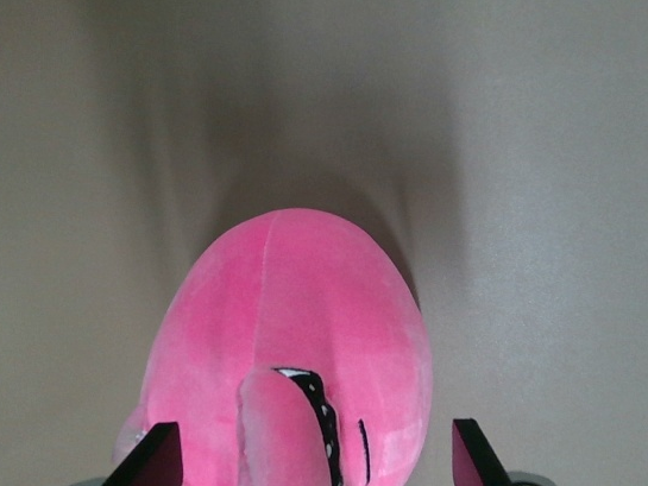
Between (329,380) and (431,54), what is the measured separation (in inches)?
8.19

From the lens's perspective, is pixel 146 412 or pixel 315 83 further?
pixel 315 83

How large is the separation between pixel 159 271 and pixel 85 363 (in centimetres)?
10.5

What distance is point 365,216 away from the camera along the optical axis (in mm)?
302

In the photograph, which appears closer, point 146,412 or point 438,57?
point 146,412

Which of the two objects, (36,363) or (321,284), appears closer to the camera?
(321,284)

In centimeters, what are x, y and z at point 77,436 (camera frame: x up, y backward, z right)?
(-16.0, -38.2, -20.3)

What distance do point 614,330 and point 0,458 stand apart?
0.497 meters

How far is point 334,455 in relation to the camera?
0.540 feet

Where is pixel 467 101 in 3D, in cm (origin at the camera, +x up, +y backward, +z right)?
(8.6, -27.9, 8.8)

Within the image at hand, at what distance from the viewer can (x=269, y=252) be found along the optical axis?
0.213 meters

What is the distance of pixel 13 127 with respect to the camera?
1.184 feet

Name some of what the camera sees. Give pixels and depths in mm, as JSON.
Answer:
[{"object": "plush", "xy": [299, 319], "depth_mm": 189}]

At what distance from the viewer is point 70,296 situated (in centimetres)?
36.7

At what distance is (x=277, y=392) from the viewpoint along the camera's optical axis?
153 mm

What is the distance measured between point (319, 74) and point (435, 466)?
0.905 ft

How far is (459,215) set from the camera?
0.943ft

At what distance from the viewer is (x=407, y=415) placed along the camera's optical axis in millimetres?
205
